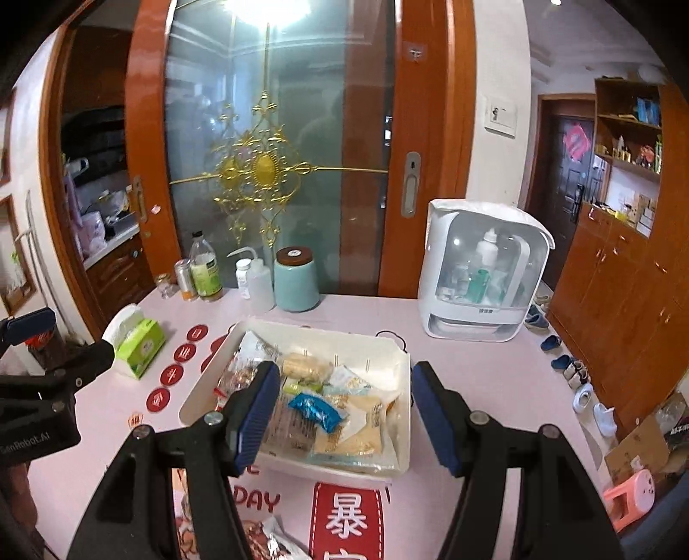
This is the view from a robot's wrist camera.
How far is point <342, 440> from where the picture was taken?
32.7 centimeters
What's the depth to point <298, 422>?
34.4 centimeters
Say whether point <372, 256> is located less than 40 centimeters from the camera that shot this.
No
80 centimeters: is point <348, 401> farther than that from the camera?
No
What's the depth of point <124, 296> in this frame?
119.4 centimeters
